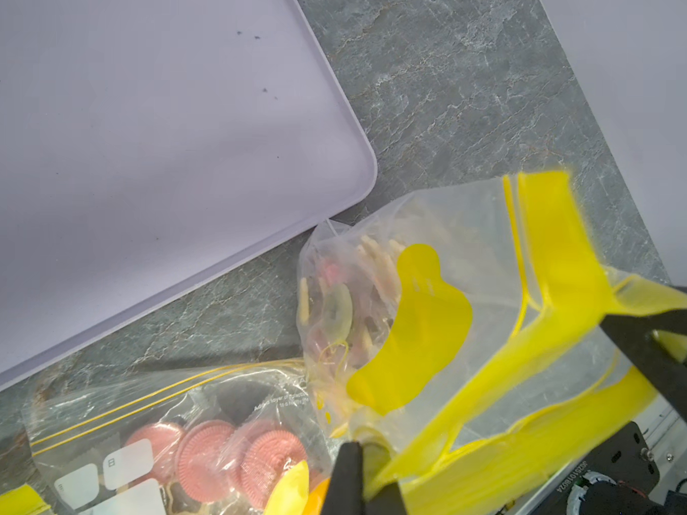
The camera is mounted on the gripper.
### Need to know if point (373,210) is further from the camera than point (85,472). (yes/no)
yes

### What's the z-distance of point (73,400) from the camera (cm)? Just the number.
23.2

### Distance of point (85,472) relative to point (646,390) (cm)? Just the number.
29.8

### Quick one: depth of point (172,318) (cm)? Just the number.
25.5

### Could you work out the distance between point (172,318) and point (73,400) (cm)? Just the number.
7.6

